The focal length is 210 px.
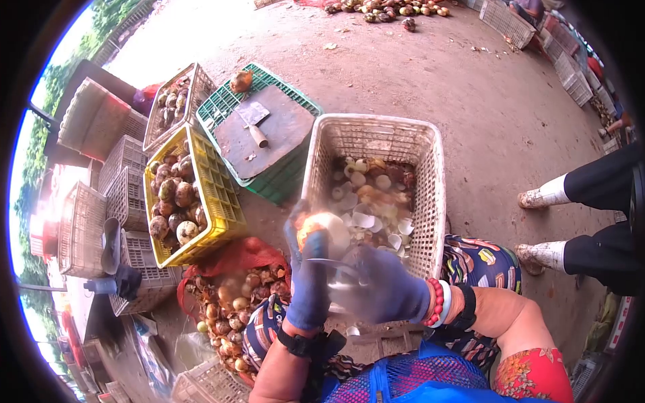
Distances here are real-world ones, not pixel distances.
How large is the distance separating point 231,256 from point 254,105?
1.834 feet

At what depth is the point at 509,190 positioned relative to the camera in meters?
0.672

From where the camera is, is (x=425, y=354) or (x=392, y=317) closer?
(x=392, y=317)

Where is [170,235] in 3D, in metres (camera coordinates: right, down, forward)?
(-0.589, 0.120, 0.643)

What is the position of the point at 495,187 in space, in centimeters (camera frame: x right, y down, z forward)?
(76.7, -7.8, 69.0)

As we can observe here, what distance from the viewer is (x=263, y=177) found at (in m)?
0.613

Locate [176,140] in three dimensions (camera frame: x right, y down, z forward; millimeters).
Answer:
(-679, -296, 767)

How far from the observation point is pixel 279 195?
2.657ft

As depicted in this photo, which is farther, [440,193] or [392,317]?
[440,193]

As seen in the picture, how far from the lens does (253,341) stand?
11.61 inches

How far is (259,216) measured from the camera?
91.0cm

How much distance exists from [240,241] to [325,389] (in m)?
0.592

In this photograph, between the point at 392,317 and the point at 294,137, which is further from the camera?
the point at 294,137

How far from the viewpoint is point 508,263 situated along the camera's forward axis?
0.774 ft

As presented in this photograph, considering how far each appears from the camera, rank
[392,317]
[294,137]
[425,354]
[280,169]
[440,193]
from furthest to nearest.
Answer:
[280,169]
[294,137]
[440,193]
[425,354]
[392,317]

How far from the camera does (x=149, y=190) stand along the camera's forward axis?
2.318 feet

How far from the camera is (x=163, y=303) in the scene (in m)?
0.811

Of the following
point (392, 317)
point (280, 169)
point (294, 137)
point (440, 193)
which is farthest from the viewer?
point (280, 169)

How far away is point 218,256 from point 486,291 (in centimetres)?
82.7

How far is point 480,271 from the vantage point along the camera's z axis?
10.80 inches

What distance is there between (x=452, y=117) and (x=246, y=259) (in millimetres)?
1096

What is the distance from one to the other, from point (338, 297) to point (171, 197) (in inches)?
28.60

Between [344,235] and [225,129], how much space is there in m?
0.605
